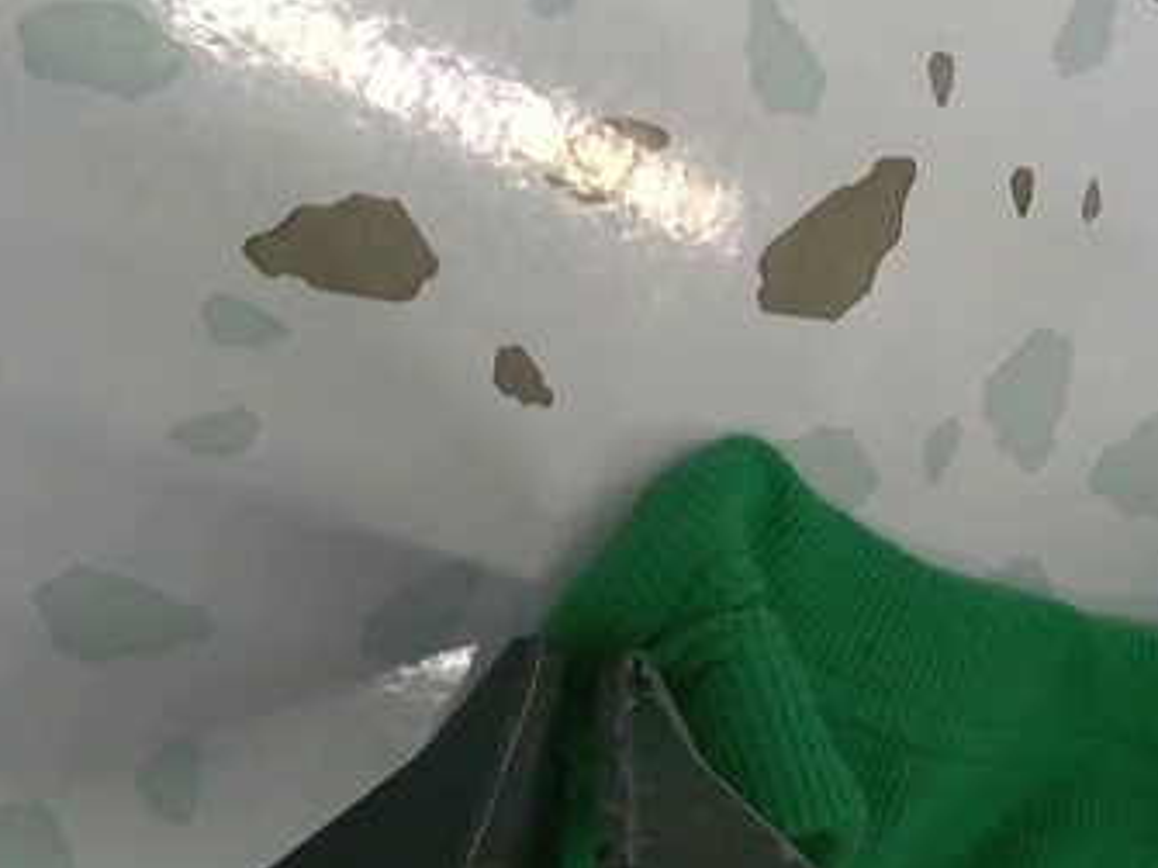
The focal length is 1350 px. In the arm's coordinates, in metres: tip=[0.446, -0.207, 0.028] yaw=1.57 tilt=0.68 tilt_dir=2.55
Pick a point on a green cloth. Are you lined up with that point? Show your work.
Green cloth: at (1014, 769)
Going straight down, the gripper lands at: (538, 627)
Offset right in the image ≈ 0.072 m
Offset up in the image ≈ -0.035 m
Image right, in the arm's axes = (cos(yaw), sin(yaw)) = (cos(1.57), sin(1.57)) = (0.001, 1.000)
Image up, in the arm's axes = (-sin(yaw), cos(yaw)) = (-1.000, 0.001)
Move = offset right × image right + offset up × image up = 0.072 × (0.001, 1.000) + (-0.035) × (-1.000, 0.001) = (0.035, 0.072) m
Goal = tip + move = (0.446, -0.207) + (0.035, 0.072) = (0.481, -0.135) m
Distance to move = √(0.035² + 0.072²) = 0.080 m
Lined up (within 0.02 m)? 0.080 ≥ 0.02, so no
